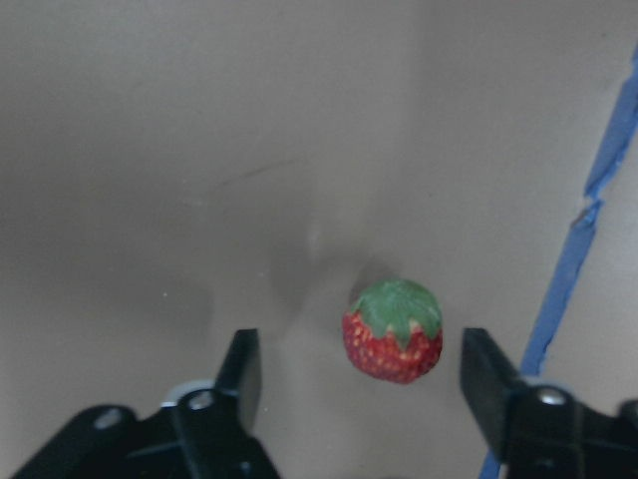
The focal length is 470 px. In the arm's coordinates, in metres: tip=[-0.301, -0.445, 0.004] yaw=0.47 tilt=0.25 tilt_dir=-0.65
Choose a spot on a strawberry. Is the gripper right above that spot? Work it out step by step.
Strawberry: at (393, 333)
Going straight down, the gripper lands at: (360, 351)
Gap right in the picture ≈ 0.006 m
Gap up in the picture ≈ 0.019 m
Picture right, in the arm's axes = (cos(yaw), sin(yaw)) = (cos(0.47), sin(0.47)) = (0.892, 0.453)
Picture up, in the arm's axes = (-sin(yaw), cos(yaw)) = (-0.453, 0.892)
Move = gap right × picture right + gap up × picture up = 0.006 × (0.892, 0.453) + 0.019 × (-0.453, 0.892) = (-0.003, 0.020) m
Goal = tip + move = (-0.301, -0.445) + (-0.003, 0.020) = (-0.304, -0.425) m
Length of the move = √((-0.003)² + 0.020²) = 0.02022 m
Lined up (within 0.02 m)? 0.02022 ≥ 0.02, so no
